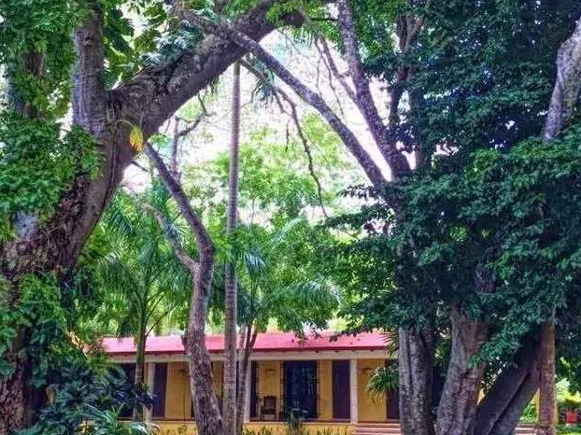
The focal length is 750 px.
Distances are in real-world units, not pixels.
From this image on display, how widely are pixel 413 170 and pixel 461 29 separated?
5.21ft

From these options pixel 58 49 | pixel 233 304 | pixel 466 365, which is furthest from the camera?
pixel 233 304

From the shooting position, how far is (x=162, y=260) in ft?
50.6

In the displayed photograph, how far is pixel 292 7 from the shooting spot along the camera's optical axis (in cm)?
884

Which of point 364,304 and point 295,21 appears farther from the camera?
point 295,21

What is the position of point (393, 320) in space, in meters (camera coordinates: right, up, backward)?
(1.06, -1.06, -7.80)

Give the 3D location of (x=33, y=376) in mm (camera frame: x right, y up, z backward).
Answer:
(-2543, -1570, -7441)

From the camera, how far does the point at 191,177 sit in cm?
2115

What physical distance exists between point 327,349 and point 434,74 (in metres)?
12.7

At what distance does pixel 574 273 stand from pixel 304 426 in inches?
554

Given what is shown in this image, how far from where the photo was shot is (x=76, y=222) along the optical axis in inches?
314

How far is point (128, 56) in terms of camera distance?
9.18 meters

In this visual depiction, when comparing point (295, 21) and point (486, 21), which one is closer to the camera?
point (486, 21)

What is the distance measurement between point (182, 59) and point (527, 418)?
16.6 m

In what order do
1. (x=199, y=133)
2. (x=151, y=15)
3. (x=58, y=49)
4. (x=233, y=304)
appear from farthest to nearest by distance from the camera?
(x=199, y=133), (x=233, y=304), (x=151, y=15), (x=58, y=49)

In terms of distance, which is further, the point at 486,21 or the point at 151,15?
the point at 151,15

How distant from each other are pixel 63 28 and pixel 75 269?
3.10 m

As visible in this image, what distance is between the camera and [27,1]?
5635 millimetres

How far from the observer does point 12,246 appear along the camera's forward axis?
7.61 meters

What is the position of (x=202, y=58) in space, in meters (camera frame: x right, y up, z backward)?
(-1.10, 1.98, -9.21)

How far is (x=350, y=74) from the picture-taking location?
820 centimetres

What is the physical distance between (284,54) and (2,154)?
8357 millimetres

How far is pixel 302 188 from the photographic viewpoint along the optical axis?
17149 mm
